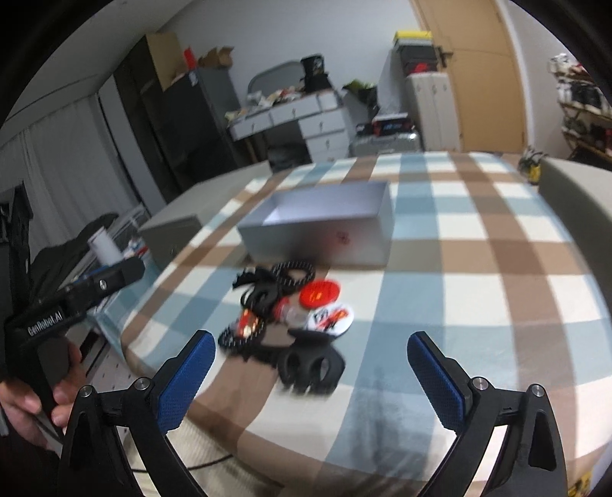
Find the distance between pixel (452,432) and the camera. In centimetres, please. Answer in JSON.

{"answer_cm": 10.4}

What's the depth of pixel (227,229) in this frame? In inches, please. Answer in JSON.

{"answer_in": 18.7}

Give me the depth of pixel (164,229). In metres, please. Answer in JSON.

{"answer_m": 0.594}

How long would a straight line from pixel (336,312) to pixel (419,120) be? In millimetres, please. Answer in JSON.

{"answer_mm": 1675}

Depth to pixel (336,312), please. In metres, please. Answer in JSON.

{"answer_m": 0.212}

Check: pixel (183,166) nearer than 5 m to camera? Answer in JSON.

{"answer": true}

